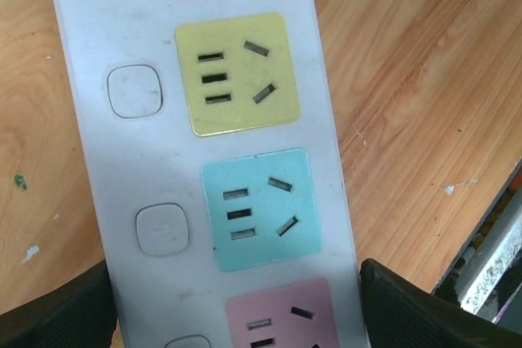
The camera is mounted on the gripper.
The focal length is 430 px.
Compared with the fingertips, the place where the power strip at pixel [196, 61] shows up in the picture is higher.
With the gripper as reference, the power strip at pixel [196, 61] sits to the left.
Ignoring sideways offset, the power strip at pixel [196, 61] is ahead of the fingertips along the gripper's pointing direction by 3.3 centimeters.
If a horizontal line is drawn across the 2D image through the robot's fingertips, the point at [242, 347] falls below it.
